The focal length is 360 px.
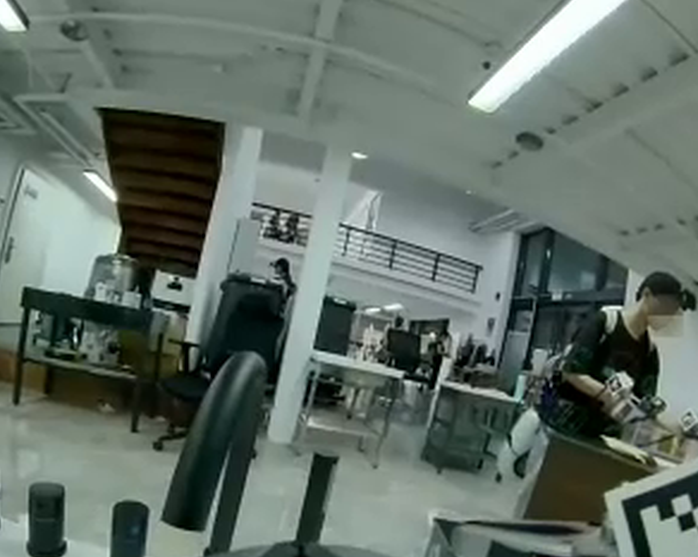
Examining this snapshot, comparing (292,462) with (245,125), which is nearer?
(292,462)

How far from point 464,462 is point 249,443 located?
3.514m

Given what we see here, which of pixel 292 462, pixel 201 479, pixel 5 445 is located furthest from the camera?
pixel 292 462

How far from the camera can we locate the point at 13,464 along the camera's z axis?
3.852ft

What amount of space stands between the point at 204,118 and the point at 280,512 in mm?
3324

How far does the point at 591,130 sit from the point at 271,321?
2.757m

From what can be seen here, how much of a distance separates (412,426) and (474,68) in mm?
3855

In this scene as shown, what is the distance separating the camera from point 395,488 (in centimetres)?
228.9

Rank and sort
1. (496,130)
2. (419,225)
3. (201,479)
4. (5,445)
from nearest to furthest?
1. (201,479)
2. (5,445)
3. (496,130)
4. (419,225)

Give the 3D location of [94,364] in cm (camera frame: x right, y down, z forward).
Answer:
(-205.6, 61.7, 242.2)

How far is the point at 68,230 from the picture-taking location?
14.984 ft

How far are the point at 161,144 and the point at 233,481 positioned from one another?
409.6 cm

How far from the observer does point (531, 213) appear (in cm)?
384.6

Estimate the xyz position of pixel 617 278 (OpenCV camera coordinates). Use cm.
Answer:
(504.0, -21.9, 626.3)

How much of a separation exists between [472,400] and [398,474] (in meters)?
1.008

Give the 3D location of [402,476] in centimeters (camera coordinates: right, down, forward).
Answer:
(47.4, 156.0, 260.2)

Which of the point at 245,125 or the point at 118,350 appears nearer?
the point at 118,350

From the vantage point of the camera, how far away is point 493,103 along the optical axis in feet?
7.625

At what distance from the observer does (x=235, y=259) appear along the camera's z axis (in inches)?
179.14

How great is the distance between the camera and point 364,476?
241.1 cm

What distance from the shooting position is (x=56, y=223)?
14.431 feet

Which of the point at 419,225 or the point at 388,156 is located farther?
the point at 419,225

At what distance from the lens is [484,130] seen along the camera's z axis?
125.21 inches
